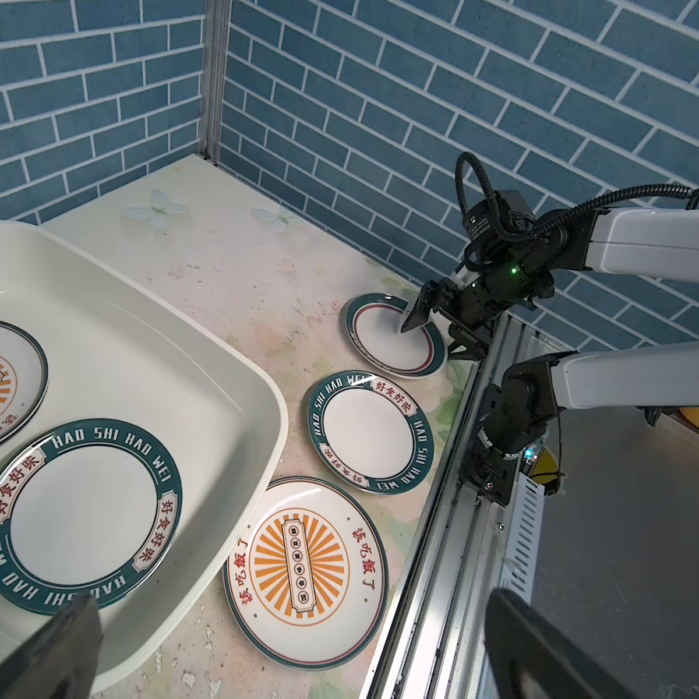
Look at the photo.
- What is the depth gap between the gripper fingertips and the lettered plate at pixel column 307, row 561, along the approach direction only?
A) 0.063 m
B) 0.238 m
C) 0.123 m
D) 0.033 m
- B
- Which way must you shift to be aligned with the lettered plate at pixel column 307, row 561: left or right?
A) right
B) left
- A
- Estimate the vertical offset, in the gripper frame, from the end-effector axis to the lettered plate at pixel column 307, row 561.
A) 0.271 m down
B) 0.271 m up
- A
